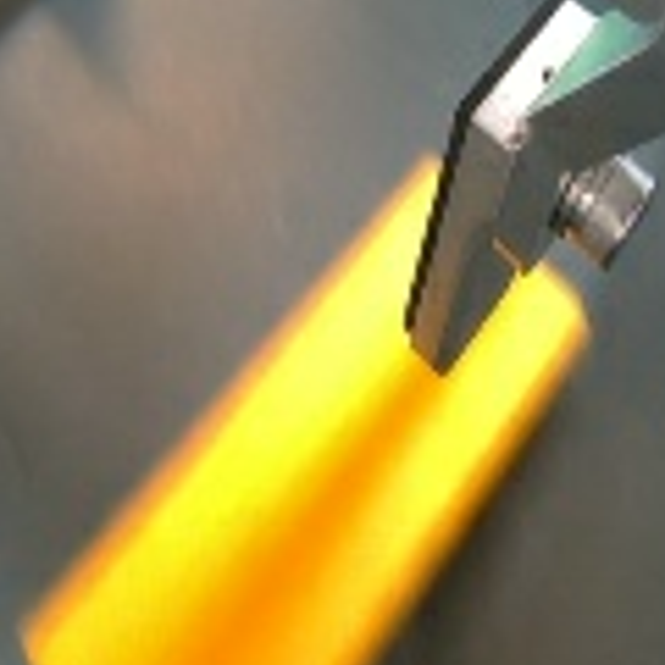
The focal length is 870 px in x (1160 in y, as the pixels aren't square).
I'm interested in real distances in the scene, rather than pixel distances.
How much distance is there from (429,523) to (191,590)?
57 millimetres

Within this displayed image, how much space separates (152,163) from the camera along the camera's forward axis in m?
0.282

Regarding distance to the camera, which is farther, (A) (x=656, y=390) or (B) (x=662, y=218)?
(B) (x=662, y=218)

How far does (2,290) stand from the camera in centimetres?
25.4

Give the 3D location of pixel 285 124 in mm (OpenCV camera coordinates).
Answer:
(-17, -54, 298)

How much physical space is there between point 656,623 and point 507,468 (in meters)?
0.063

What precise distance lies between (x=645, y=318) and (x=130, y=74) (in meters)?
0.175

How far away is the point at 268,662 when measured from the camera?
0.188 meters

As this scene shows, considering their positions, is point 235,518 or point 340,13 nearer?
point 235,518

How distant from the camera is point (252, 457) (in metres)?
0.208

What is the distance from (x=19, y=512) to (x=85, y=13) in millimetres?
147

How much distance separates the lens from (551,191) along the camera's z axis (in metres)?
0.119

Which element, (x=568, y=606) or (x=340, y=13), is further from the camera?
(x=340, y=13)

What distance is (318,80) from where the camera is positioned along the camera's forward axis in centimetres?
30.9

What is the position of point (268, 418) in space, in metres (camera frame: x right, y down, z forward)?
(-0.016, 0.016, 0.213)

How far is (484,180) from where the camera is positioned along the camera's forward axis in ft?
0.396

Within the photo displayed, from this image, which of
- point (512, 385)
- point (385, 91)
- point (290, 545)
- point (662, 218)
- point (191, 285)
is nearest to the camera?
point (290, 545)

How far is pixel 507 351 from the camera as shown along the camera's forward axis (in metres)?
0.230

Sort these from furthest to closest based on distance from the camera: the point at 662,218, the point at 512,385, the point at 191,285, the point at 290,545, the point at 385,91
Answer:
1. the point at 385,91
2. the point at 662,218
3. the point at 191,285
4. the point at 512,385
5. the point at 290,545

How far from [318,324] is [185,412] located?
0.157ft

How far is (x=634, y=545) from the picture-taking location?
20.9 cm

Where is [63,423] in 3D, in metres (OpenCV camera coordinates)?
(-0.077, 0.020, 0.240)

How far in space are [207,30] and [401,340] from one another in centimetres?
13.5
